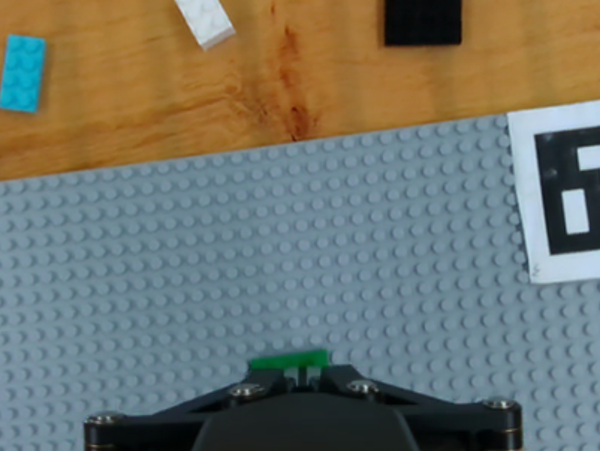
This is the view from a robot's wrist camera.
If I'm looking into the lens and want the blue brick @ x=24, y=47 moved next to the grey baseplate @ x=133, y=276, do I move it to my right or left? left
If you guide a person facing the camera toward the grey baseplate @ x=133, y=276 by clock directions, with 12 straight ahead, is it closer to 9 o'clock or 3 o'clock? 3 o'clock
